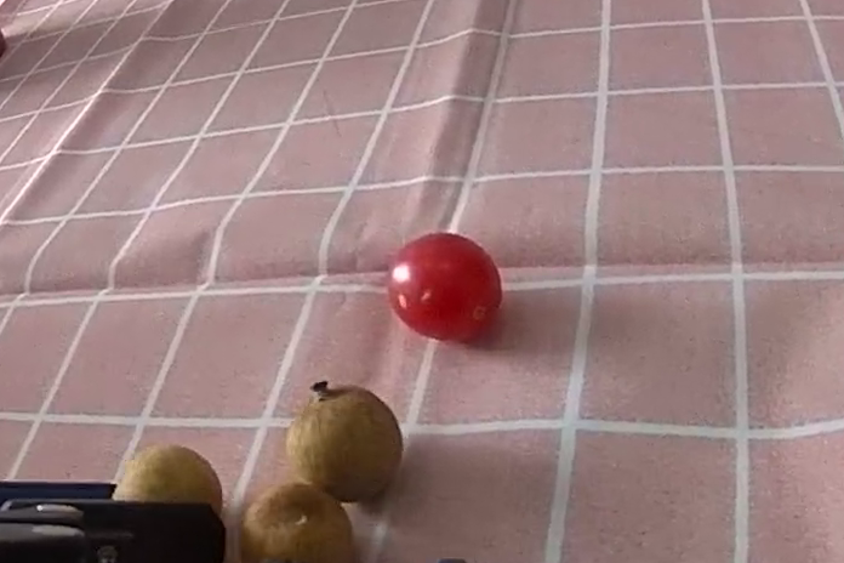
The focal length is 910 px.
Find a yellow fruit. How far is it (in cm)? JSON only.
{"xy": [347, 443], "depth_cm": 18.7}
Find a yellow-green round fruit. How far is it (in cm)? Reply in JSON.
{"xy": [171, 476], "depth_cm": 19.3}
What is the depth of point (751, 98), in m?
0.257
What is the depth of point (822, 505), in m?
0.165
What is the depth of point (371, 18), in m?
0.364
